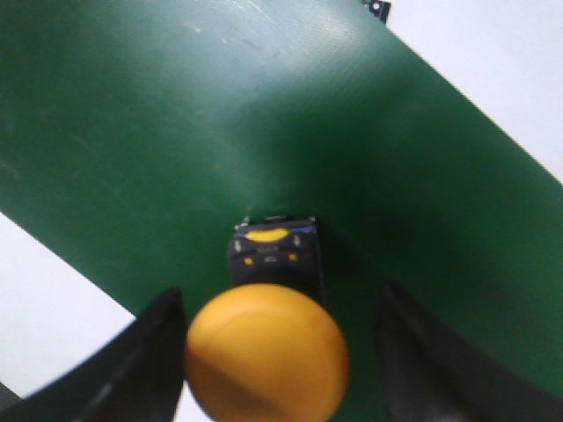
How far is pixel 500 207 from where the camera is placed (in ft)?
0.521

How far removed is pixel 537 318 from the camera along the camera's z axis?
16.8 cm

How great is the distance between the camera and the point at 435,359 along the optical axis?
3.06 inches

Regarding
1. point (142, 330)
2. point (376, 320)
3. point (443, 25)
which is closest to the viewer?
point (142, 330)

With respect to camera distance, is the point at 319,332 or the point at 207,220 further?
the point at 207,220

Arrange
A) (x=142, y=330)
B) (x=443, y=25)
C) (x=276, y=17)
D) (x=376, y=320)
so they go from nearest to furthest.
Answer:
(x=142, y=330) → (x=376, y=320) → (x=276, y=17) → (x=443, y=25)

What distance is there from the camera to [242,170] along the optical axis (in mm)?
162

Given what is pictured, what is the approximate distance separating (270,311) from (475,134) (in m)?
0.103

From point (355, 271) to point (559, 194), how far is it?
0.077 metres

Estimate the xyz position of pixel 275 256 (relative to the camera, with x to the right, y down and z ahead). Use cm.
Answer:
(-0.1, 1.7, 13.0)

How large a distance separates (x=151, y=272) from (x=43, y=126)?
68 mm

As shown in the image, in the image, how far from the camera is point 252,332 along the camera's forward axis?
3.75 inches

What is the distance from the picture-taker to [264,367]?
3.76 inches

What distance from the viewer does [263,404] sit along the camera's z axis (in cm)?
9.6

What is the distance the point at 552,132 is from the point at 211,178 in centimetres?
17.5

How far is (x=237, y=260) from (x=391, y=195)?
0.212 feet

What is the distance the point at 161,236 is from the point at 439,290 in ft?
0.360

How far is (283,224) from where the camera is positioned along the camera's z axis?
142 millimetres

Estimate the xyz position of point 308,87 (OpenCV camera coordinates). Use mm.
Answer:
(10, -40, 153)

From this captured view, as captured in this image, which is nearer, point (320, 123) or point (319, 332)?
point (319, 332)

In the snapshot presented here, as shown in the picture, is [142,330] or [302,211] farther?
[302,211]

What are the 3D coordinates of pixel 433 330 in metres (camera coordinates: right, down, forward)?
(0.031, 0.026, 0.088)

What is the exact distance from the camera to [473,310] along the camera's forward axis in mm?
169
